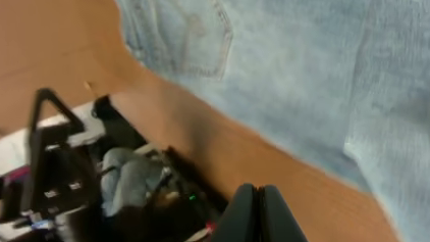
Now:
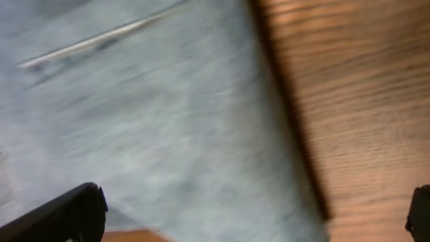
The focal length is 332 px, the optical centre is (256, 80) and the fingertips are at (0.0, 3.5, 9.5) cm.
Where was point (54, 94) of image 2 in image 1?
[422, 16]
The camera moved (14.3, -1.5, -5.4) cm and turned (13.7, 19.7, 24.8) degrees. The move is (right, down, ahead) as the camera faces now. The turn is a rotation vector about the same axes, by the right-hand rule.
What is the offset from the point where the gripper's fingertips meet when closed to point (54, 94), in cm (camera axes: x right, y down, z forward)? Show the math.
Same point in image 1: (422, 16)
Lens distortion: small
Without the rotation = (422, 16) rotated by (-13.7, -19.7, -24.8) degrees = (276, 63)
Disparity in x = 276 − 54 = 222 px
Pixels from centre = 276 − 256 = 20 px
Depth = (focal length × move right − pixels from centre × move ahead) / disparity = (332 × 14.3 − 20 × (-5.4)) / 222 = (4747.6 − (-108)) / 222 = 4855.6 / 222 = 21.9 cm
Right of the camera ≈ -13.5 cm
Down from the camera ≈ 0.9 cm
Offset = (right, down, depth) − fingertips = (-13.5, 0.9, 21.9) − (0.0, 3.5, 9.5) = (-13.5, -2.6, 12.4) cm
Is that point where the fingertips would close? no
